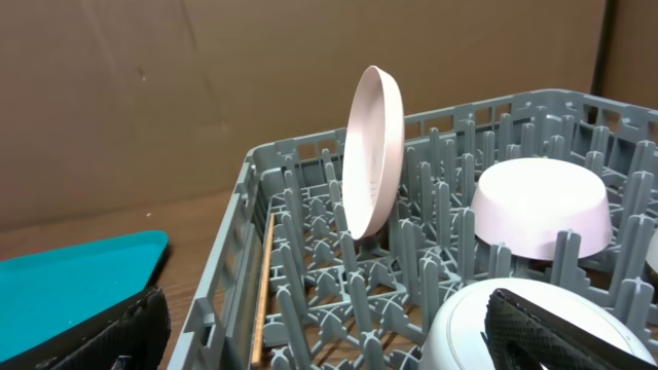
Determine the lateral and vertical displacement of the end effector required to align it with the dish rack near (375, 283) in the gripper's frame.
49 millimetres right; 159 millimetres down

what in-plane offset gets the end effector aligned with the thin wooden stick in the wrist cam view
57 millimetres left; 169 millimetres down

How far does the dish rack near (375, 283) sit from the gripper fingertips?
254 millimetres

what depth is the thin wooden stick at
272 millimetres

